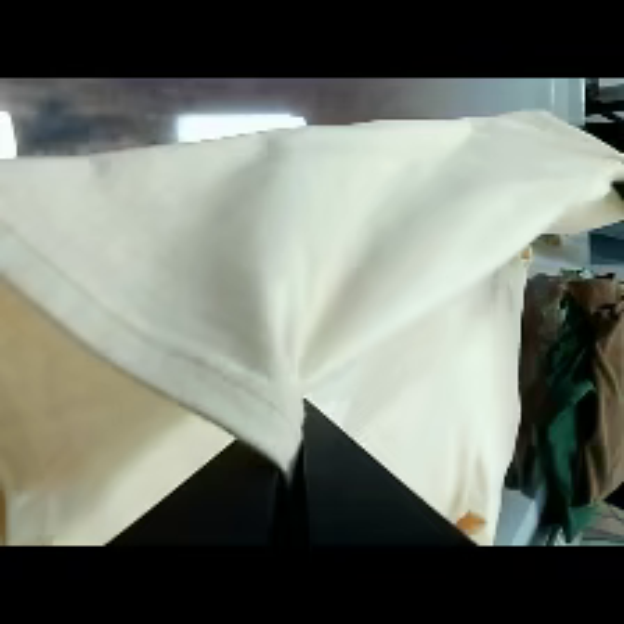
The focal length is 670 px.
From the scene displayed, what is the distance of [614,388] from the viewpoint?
935mm

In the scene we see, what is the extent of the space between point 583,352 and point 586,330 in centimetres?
3.8

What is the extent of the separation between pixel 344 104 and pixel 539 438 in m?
0.649

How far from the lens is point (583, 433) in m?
0.950

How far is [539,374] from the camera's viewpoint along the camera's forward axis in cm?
88.4

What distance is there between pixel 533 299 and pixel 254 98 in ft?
2.301

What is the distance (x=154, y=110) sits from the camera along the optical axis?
279mm

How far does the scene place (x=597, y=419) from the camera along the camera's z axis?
0.936 meters

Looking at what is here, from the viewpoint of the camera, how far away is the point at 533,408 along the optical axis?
890mm

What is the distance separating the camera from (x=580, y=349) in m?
0.912

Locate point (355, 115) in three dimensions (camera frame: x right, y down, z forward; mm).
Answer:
(40, -130, 419)

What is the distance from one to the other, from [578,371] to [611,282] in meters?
0.150

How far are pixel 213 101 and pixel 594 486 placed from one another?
87.7 centimetres

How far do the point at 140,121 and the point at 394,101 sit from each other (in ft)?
0.800

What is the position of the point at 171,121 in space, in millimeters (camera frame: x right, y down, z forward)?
(-51, -87, 288)

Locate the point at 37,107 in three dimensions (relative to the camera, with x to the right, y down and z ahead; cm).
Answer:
(-8.9, -7.6, 23.5)

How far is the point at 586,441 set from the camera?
95.1 cm

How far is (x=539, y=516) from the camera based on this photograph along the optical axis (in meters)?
0.911
